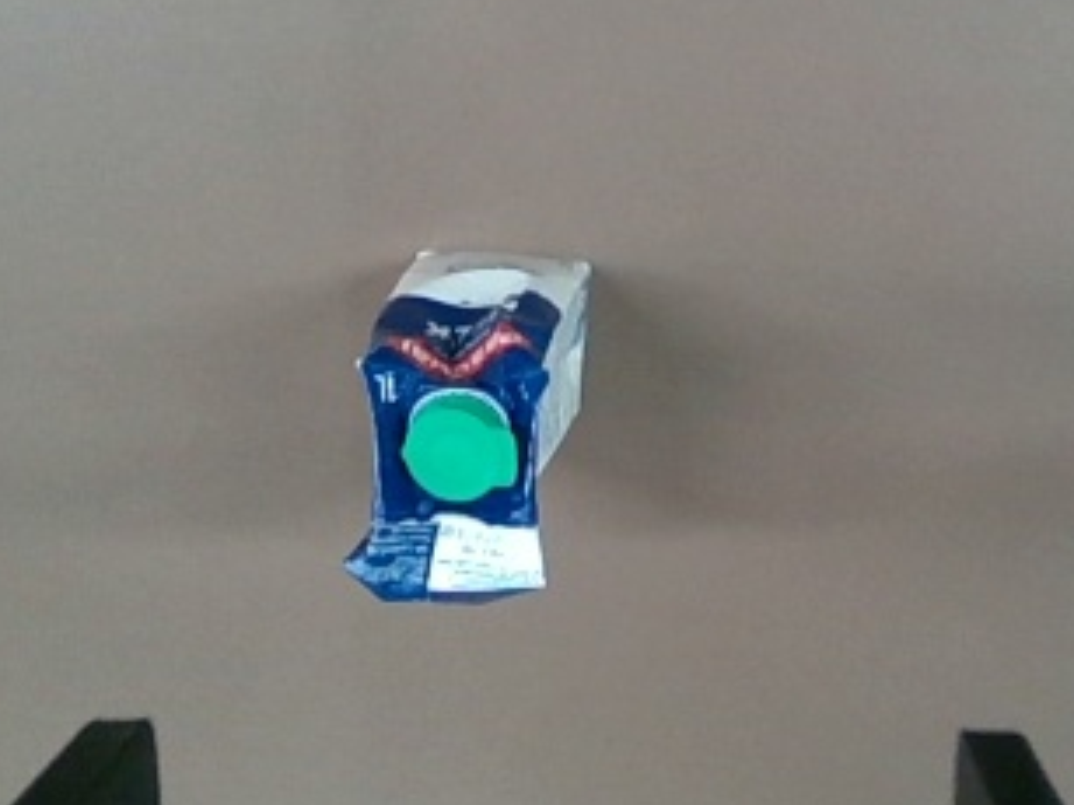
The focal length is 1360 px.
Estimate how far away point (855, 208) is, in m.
0.596
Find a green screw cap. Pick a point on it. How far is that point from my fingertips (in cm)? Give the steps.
Where the fingertips would meet: at (570, 764), depth ≈ 16.4 cm
Green screw cap: at (460, 449), depth ≈ 40.9 cm
Ahead = object depth - fingertip depth = 40.9 - 16.4 = 24.5 cm
Right of the fingertips ≈ -4.9 cm
Down from the fingertips ≈ -0.6 cm
Distance = √(ahead² + right² + down²) = √(24.5² + (-4.9)² + (-0.6)²) = 25.0 cm
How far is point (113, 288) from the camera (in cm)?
59.6
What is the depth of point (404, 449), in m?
0.412
